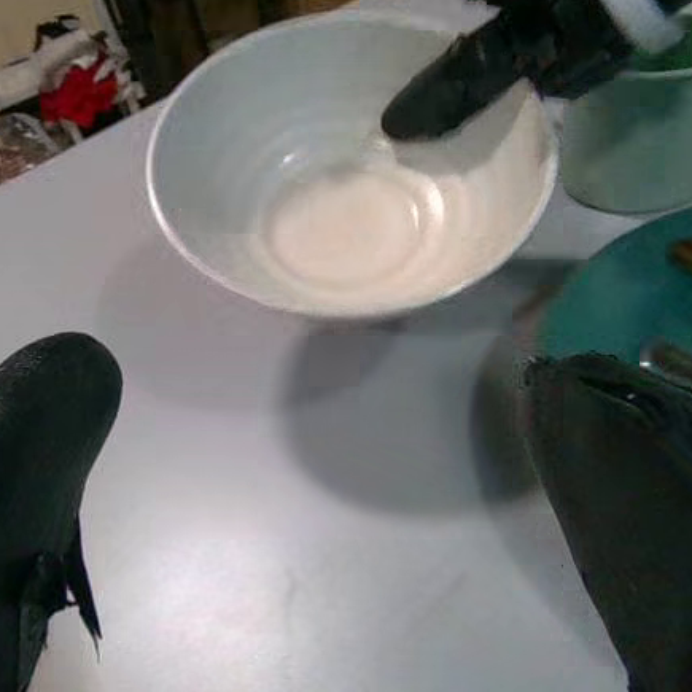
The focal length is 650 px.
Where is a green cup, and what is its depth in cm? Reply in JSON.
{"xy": [645, 136], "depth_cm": 31.1}
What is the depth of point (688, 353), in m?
0.257
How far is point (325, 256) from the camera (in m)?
0.293
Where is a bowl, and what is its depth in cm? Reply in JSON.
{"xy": [280, 190], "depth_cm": 31.1}
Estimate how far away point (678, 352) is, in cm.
25.9
